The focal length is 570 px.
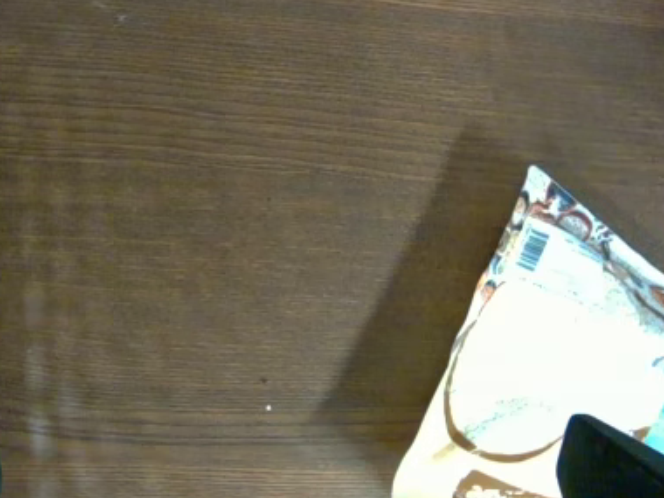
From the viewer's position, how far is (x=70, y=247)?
0.314 m

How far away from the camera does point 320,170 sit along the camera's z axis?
33.7cm

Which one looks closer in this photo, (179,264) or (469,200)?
(179,264)

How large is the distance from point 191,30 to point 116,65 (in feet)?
0.157

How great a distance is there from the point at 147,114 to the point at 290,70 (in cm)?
8.7

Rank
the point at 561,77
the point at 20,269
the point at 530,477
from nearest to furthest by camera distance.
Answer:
the point at 20,269
the point at 530,477
the point at 561,77

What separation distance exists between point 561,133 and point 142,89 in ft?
0.835

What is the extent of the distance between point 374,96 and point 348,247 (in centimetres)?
9.1

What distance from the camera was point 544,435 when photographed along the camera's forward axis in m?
0.332

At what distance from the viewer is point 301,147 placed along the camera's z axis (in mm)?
335

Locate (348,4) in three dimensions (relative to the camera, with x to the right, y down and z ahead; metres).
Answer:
(0.009, -0.146, 0.338)

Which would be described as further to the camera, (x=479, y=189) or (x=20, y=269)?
(x=479, y=189)

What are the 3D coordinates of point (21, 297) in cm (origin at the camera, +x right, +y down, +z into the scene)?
(-17.8, 2.8, 31.0)

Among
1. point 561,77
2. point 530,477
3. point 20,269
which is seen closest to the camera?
point 20,269

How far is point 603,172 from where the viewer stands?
0.366 metres

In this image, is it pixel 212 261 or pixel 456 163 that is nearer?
pixel 212 261

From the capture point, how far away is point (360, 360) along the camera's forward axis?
34.3 centimetres

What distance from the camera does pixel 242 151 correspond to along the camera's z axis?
329mm

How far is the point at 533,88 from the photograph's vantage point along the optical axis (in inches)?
14.09

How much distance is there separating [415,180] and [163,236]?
0.501 feet

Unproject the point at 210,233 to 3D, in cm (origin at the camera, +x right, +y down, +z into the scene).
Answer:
(-7.1, -0.9, 32.7)

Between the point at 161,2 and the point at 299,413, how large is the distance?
25.4 cm

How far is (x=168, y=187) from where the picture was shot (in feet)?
1.058
